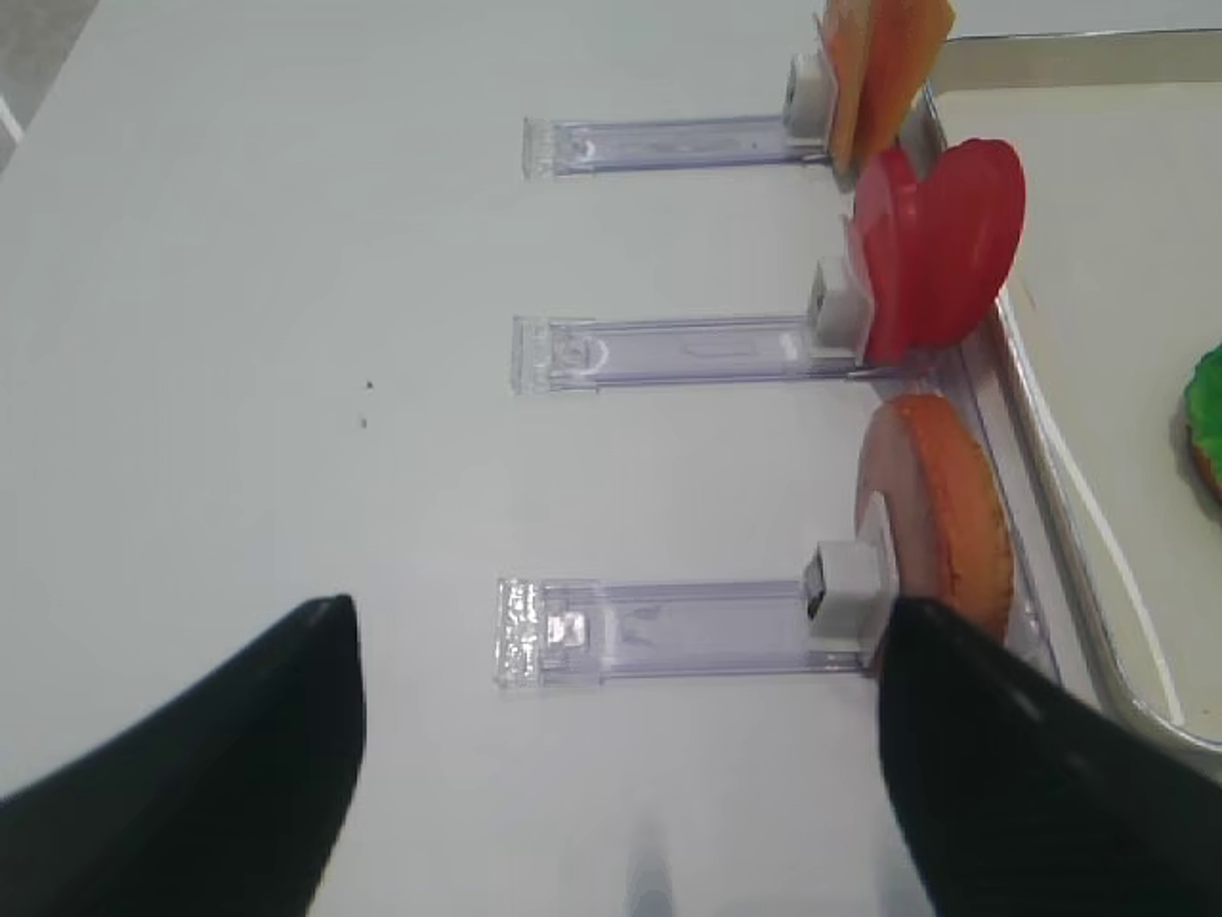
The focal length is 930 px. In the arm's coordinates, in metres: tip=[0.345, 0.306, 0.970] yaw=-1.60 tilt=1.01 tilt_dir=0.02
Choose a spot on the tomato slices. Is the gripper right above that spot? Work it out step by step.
Tomato slices: at (940, 245)
Spot straight below the gripper: (666, 903)
Error right in the image ≈ 0.115 m
Error up in the image ≈ 0.208 m
Image right, in the arm's axes = (cos(yaw), sin(yaw)) = (cos(-1.60), sin(-1.60)) = (-0.029, -1.000)
Image up, in the arm's axes = (-sin(yaw), cos(yaw)) = (1.000, -0.029)
Move = error right × image right + error up × image up = 0.115 × (-0.029, -1.000) + 0.208 × (1.000, -0.029) = (0.205, -0.121) m
New position = tip + move = (0.345, 0.306) + (0.205, -0.121) = (0.550, 0.185) m
Distance to move = √(0.205² + (-0.121)²) = 0.238 m
Lined up (within 0.02 m)? 0.238 ≥ 0.02, so no
